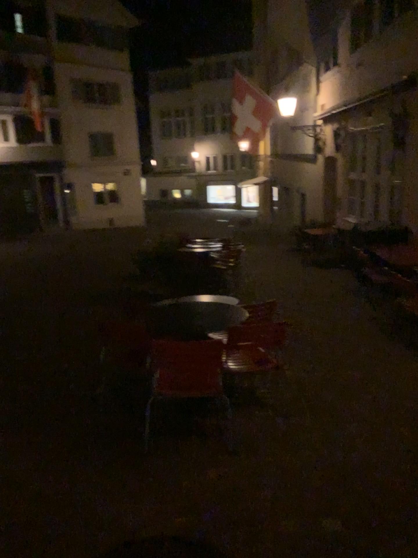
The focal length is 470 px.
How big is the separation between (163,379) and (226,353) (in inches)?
18.3

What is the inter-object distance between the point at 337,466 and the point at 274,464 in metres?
0.36

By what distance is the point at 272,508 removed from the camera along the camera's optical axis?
2.34m

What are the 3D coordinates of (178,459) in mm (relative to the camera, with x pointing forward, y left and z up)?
(2785, 176, -1115)

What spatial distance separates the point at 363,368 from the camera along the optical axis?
13.5 ft

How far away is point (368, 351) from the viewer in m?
4.53

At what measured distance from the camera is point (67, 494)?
2.46 metres

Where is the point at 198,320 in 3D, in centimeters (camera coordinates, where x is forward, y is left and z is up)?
(315, 7, -32)

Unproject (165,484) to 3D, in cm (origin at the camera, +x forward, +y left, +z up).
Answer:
(255, 23, -115)

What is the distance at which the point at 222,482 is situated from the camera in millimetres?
2561

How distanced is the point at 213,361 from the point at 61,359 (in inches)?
81.7

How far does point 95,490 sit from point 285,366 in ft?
7.27

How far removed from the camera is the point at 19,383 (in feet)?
12.9

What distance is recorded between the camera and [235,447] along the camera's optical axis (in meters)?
2.92

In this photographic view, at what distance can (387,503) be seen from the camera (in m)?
2.36

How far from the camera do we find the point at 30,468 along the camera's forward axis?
2.71 meters
